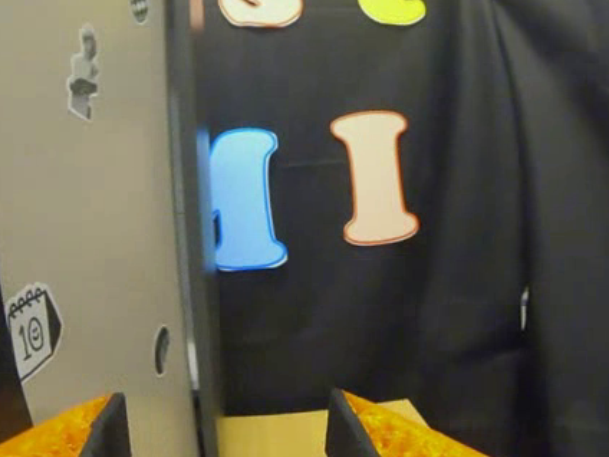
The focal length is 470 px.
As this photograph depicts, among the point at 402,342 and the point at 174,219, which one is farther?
the point at 402,342

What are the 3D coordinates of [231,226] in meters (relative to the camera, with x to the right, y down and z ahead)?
(-0.138, -0.004, 0.869)

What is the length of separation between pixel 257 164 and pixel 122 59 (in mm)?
590

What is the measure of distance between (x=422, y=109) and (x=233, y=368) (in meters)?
0.751

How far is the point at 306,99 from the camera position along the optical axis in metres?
0.907

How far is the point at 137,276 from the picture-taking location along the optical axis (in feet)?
1.044

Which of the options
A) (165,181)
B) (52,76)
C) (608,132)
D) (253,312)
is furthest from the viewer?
(253,312)

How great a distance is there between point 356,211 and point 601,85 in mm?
586

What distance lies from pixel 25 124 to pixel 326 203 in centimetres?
77.2

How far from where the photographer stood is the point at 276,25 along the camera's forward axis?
2.883 feet

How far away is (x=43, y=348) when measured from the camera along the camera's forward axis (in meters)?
0.199

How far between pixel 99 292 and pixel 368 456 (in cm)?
21.1

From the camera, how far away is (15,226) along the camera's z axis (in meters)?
0.182

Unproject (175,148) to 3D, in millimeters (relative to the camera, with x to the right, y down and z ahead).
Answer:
(-113, -80, 390)

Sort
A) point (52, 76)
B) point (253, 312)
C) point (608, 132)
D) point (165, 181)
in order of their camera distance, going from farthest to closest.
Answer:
1. point (253, 312)
2. point (608, 132)
3. point (165, 181)
4. point (52, 76)

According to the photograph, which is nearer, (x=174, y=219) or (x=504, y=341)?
(x=174, y=219)

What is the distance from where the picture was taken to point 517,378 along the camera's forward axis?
934 millimetres

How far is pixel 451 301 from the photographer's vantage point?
101.2 cm

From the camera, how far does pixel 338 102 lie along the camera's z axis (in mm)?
927

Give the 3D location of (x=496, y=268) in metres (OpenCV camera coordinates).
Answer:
(0.430, 0.100, 0.962)

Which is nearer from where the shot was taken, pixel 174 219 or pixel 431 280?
pixel 174 219

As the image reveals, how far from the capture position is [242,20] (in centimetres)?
85.7

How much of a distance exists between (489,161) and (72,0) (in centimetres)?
91.8
